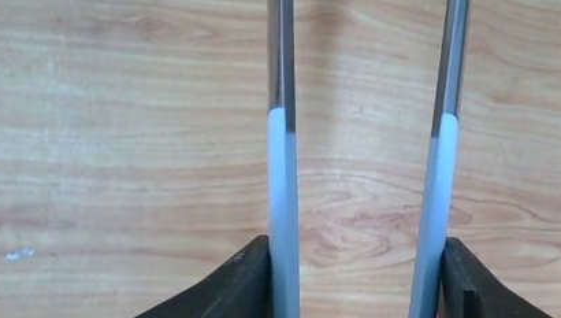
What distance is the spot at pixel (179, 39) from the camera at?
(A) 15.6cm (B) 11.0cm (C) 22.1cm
C

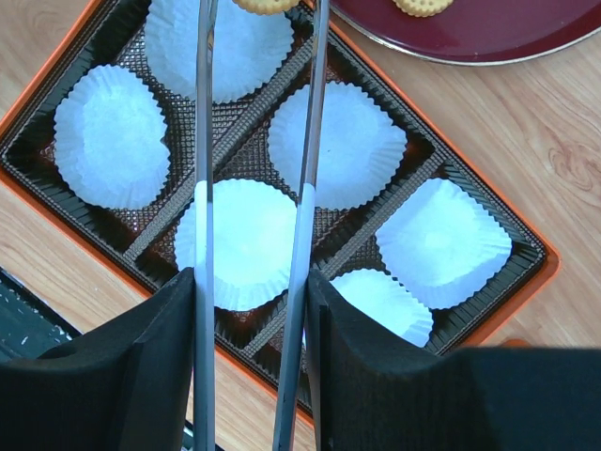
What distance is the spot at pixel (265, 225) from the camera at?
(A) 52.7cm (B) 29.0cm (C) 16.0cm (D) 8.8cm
B

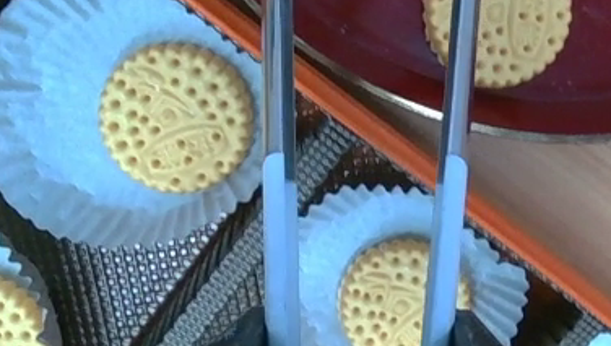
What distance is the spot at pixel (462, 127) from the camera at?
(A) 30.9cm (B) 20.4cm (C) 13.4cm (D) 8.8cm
C

